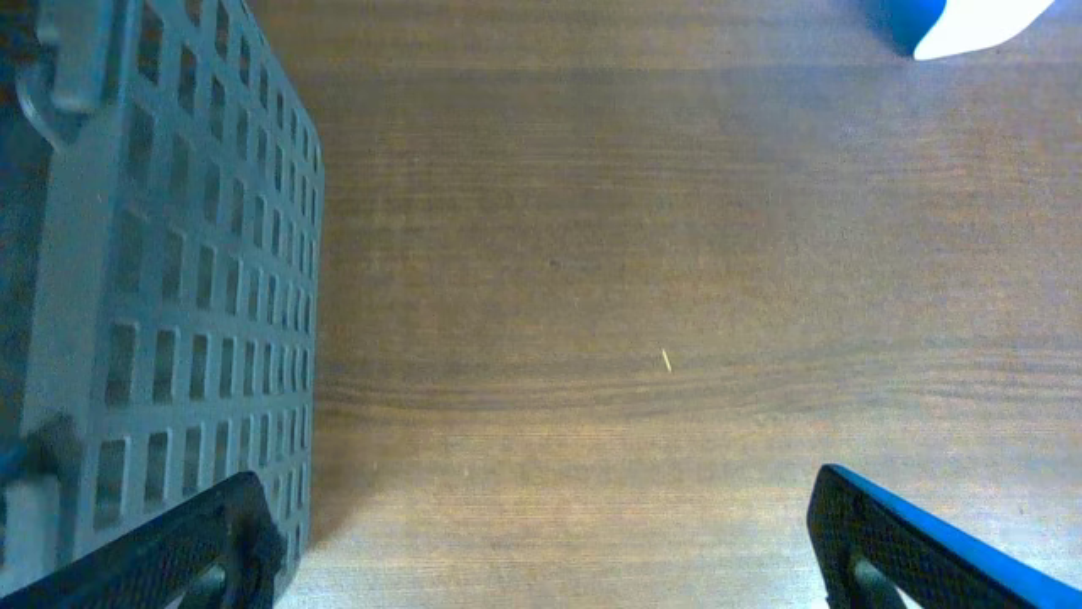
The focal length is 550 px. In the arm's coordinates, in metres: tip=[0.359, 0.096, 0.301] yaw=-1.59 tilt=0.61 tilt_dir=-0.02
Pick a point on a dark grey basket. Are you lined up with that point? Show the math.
Dark grey basket: at (166, 371)
Where the gripper would land if lowered vertically: (544, 419)
Gap right in the image ~ -0.141 m
Gap up in the image ~ 0.025 m
Image right, in the arm's axes = (cos(yaw), sin(yaw)) = (cos(-1.59), sin(-1.59)) = (-0.019, -1.000)
Image up, in the arm's axes = (-sin(yaw), cos(yaw)) = (1.000, -0.019)
Move = gap right * image right + gap up * image up = -0.141 * (-0.019, -1.000) + 0.025 * (1.000, -0.019) = (0.028, 0.141) m
Target = tip + move = (0.359, 0.096) + (0.028, 0.141) = (0.387, 0.237) m
Distance to move = sqrt(0.028**2 + 0.141**2) = 0.144 m
Lined up (within 0.02 m)? 0.144 >= 0.02, so no
